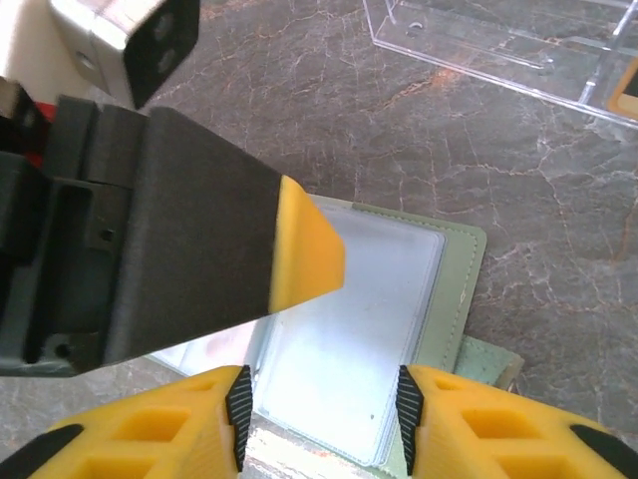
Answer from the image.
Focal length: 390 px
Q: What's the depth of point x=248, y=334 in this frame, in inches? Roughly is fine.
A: 7 in
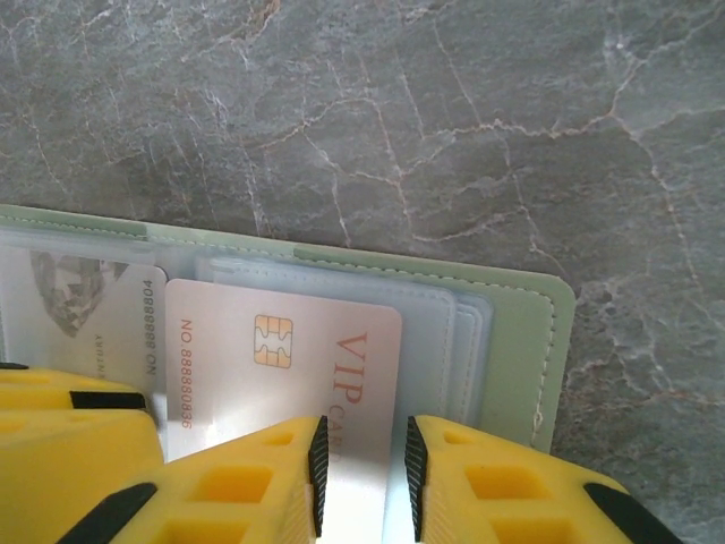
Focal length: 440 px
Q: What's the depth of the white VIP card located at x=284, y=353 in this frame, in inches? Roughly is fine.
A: 4 in
